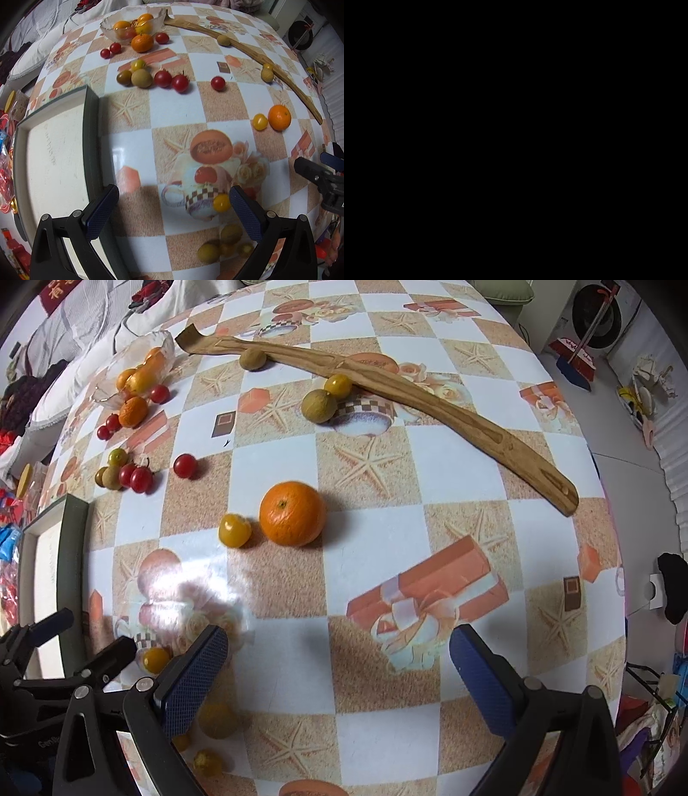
the yellow tomato at (221, 203) distance from viewpoint (mm): 126
point (116, 144) or point (87, 245) farther away: point (116, 144)
point (205, 104) depth (mm): 161
